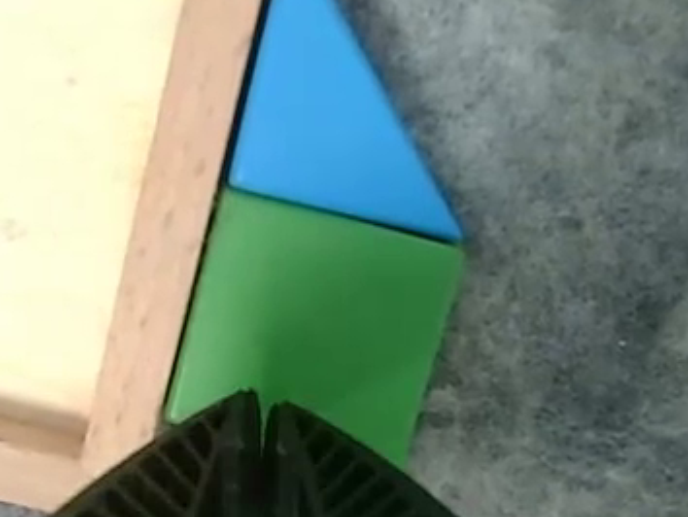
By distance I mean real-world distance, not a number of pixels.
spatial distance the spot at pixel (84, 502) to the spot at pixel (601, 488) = 8.3 cm
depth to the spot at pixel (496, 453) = 13.9 cm
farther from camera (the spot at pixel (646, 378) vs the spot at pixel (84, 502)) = the spot at pixel (646, 378)
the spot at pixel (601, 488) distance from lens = 14.0 cm
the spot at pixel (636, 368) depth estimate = 13.7 cm
